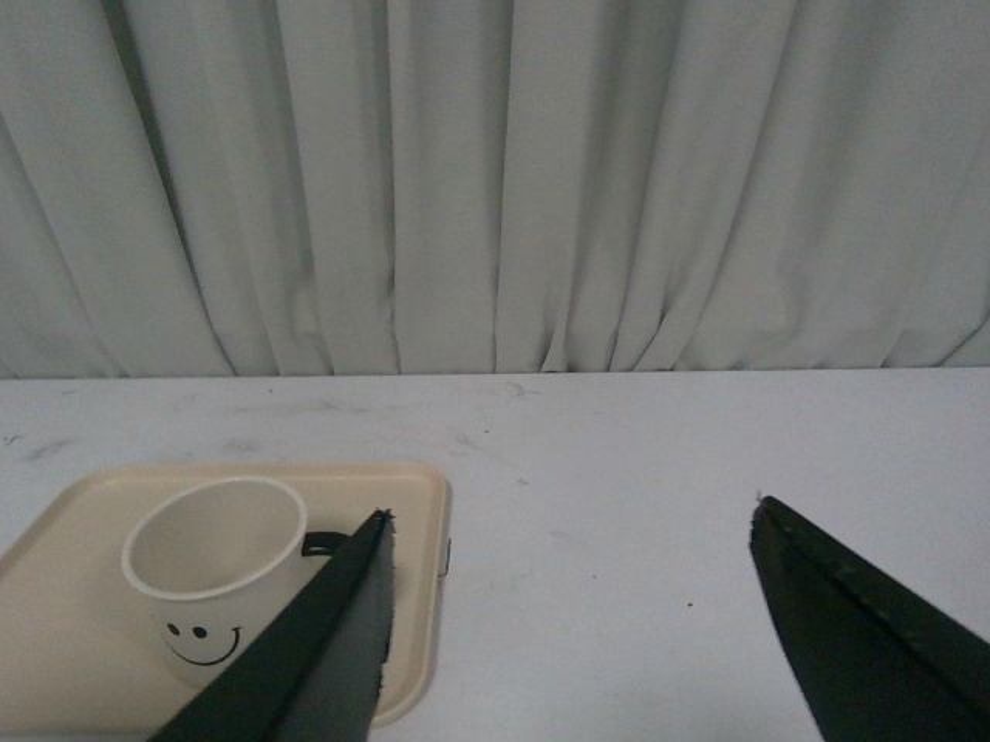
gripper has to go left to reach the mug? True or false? True.
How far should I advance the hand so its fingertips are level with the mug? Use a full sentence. Ignoring sideways offset, the mug is ahead of the fingertips along the approach axis by 7.5 in.
